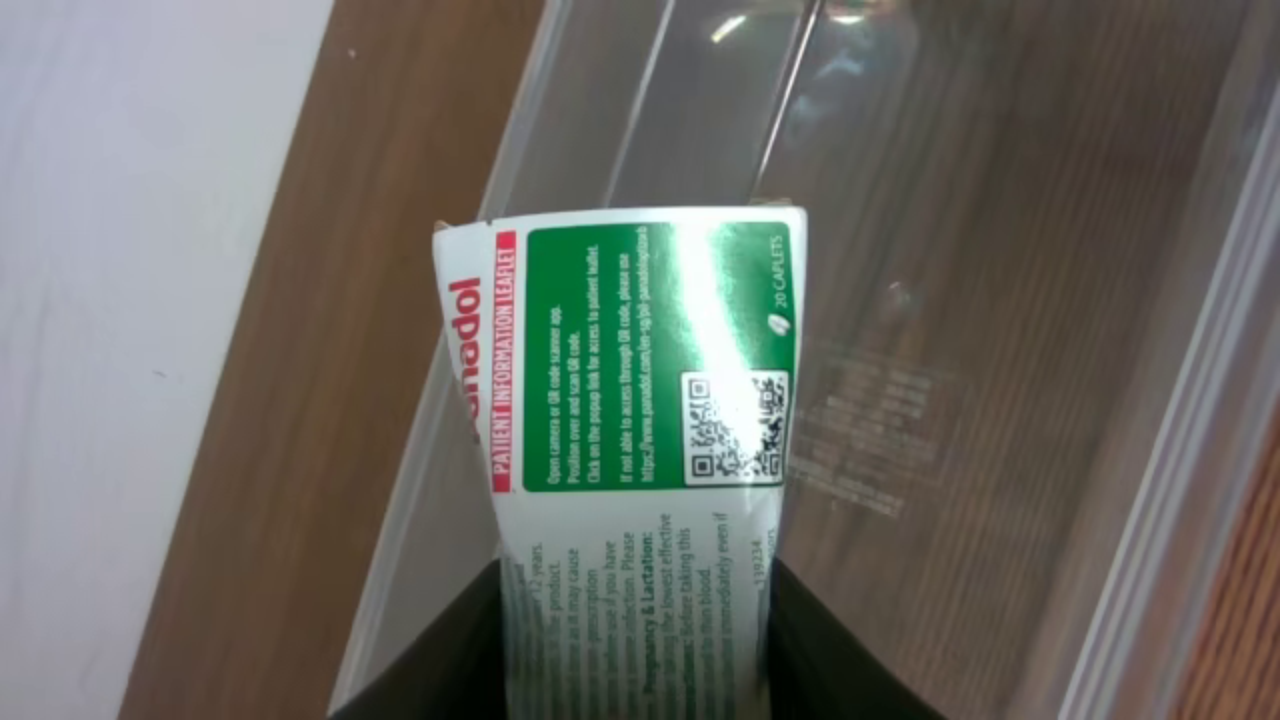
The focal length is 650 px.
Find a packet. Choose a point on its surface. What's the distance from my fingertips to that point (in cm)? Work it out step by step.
Where the fingertips would meet: at (635, 591), depth ≈ 9.5 cm
Packet: at (625, 311), depth ≈ 8.3 cm
Ahead = object depth - fingertip depth = 8.3 - 9.5 = -1.2 cm
Right of the fingertips ≈ -0.1 cm
Down from the fingertips ≈ -4.0 cm
Distance = √(ahead² + right² + down²) = √((-1.2)² + (-0.1)² + (-4.0)²) = 4.2 cm
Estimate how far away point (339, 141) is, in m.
0.394
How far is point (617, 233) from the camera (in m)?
0.085
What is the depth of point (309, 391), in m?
0.366
